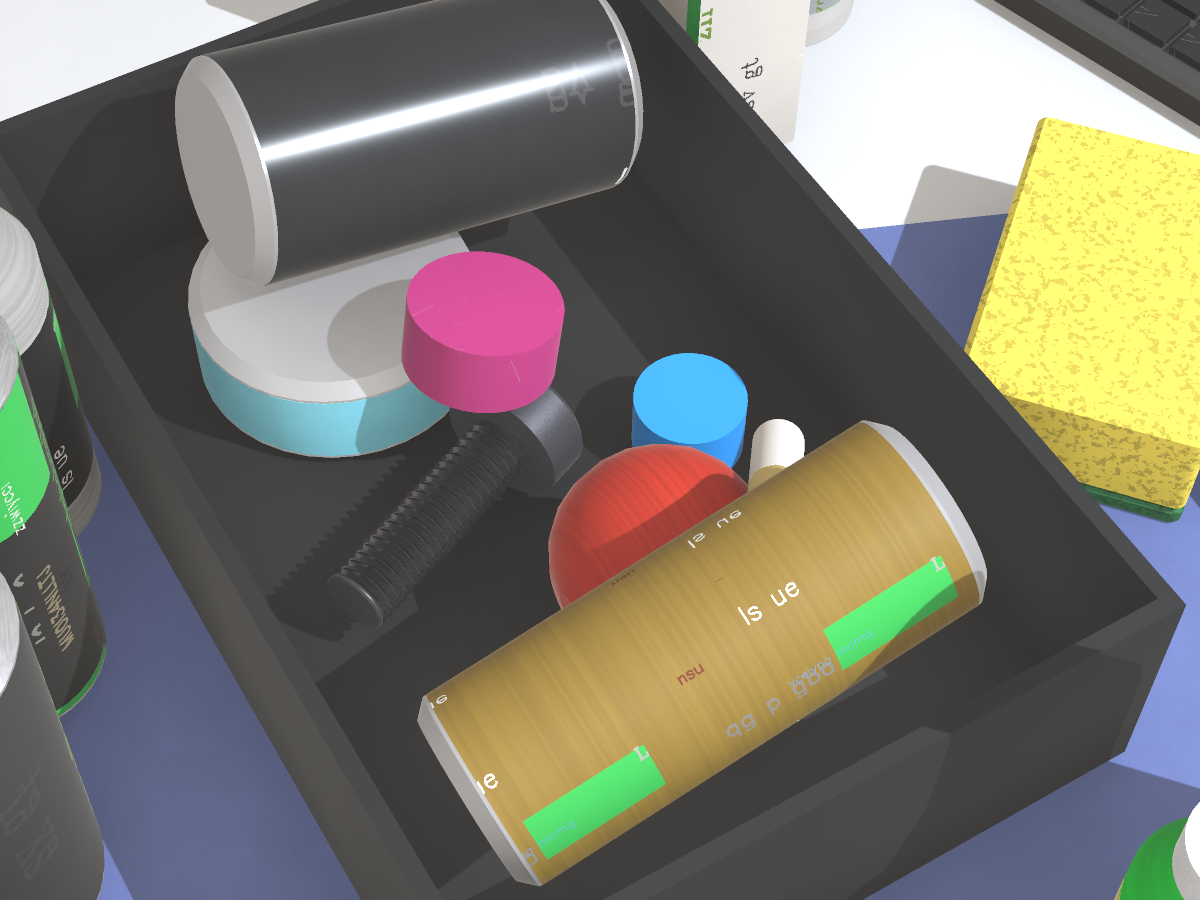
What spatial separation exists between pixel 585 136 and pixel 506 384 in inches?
3.12

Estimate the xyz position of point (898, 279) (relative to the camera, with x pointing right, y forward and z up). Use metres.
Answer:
(0.082, 0.613, 0.047)

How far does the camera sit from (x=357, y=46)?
619mm

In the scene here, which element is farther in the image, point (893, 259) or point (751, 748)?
point (893, 259)

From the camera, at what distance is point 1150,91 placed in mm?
757

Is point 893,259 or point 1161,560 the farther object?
point 893,259

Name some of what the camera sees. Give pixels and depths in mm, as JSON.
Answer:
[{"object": "sponge", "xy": [1102, 313], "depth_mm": 652}]

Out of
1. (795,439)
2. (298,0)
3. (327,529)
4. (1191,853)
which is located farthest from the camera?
(298,0)

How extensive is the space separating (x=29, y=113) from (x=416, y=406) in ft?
0.458

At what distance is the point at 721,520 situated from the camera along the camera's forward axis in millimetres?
534

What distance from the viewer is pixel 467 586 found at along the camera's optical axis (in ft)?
2.092

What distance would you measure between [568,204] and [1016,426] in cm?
19.8

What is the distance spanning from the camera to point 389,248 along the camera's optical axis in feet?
2.099

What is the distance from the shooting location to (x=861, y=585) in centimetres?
51.9

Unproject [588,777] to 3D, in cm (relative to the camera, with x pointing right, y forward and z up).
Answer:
(-0.3, 51.3, -7.5)

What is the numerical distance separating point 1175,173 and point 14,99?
381mm

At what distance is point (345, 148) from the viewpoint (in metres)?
0.607

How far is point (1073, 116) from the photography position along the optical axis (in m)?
0.756
